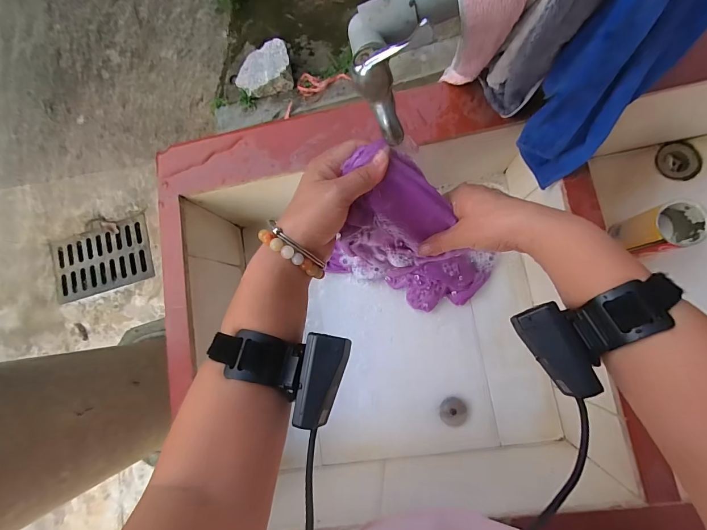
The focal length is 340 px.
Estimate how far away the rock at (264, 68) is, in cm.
135.3
